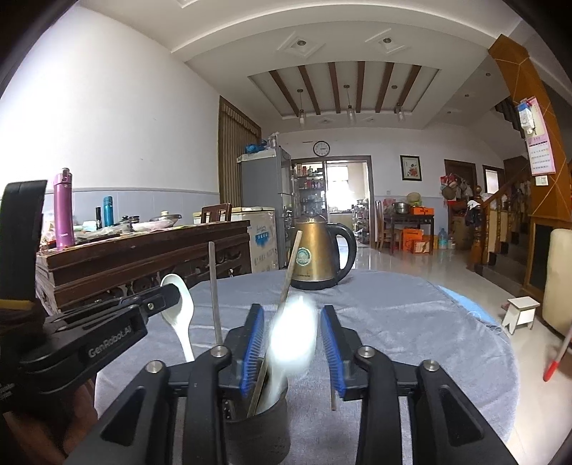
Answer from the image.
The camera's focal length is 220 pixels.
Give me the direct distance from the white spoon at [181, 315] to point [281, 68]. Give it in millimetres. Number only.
3199

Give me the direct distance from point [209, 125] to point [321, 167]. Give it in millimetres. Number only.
2882

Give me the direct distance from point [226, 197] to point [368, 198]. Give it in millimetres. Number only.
3080

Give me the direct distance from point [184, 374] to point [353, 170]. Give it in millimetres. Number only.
5085

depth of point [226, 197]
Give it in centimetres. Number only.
282.6

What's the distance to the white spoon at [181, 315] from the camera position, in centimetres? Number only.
15.9

